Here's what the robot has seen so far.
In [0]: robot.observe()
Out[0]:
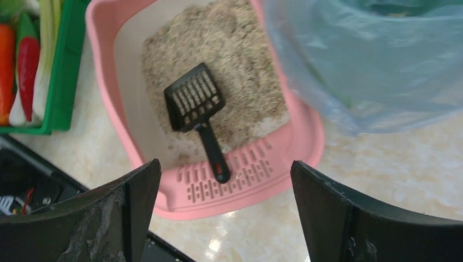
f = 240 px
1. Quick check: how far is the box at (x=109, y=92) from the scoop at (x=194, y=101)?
14.7 cm.
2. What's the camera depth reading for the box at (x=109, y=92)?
32.0 cm.
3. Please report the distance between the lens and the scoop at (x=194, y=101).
42.9 cm.
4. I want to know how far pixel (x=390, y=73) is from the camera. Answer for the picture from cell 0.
15.2 cm.
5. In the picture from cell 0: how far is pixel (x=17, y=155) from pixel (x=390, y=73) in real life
68.7 cm.
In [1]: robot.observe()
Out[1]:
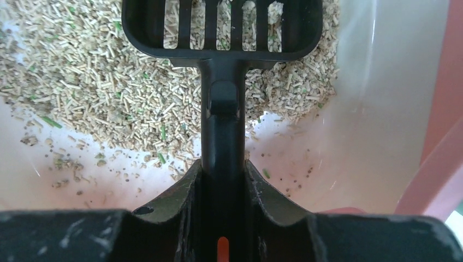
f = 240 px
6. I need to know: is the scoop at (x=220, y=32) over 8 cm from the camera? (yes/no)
Yes.
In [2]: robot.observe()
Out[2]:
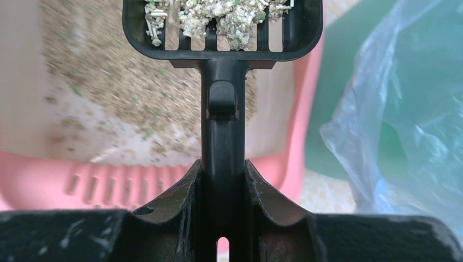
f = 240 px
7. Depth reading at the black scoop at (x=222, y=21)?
13.4 cm.
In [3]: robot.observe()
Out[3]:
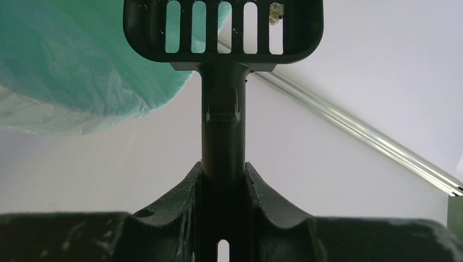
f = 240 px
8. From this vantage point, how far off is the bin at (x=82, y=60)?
11.0 cm.
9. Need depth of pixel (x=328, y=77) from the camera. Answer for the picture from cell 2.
22.4 cm.
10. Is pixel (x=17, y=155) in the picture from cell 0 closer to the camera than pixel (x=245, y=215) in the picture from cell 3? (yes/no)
No.
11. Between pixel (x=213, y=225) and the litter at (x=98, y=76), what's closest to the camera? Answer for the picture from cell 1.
Pixel (x=213, y=225).
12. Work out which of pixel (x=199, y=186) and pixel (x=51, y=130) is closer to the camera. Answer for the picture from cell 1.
Pixel (x=199, y=186).
